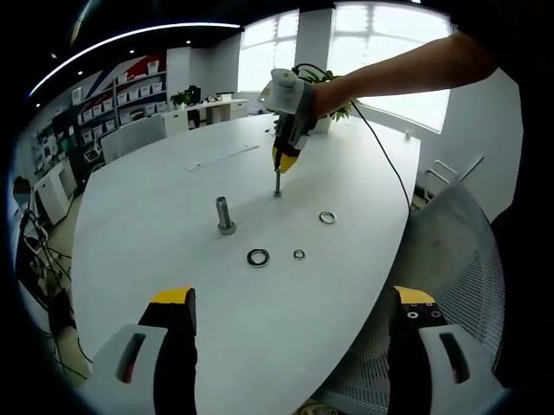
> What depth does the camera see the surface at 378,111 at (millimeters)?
approximately 1898 mm
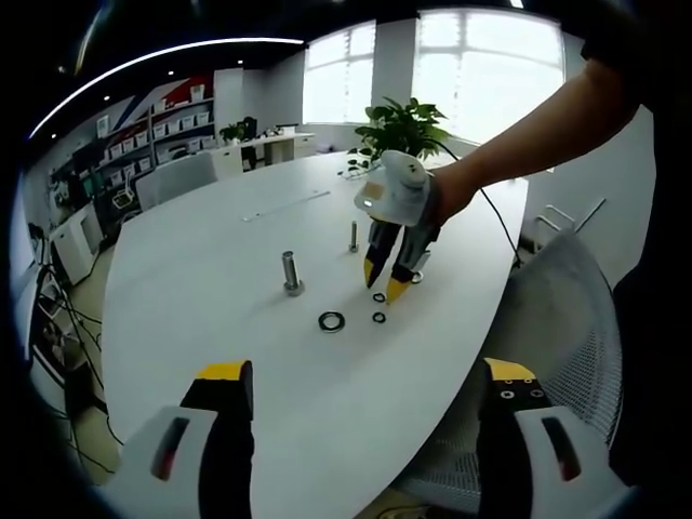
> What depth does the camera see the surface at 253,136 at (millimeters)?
approximately 2816 mm
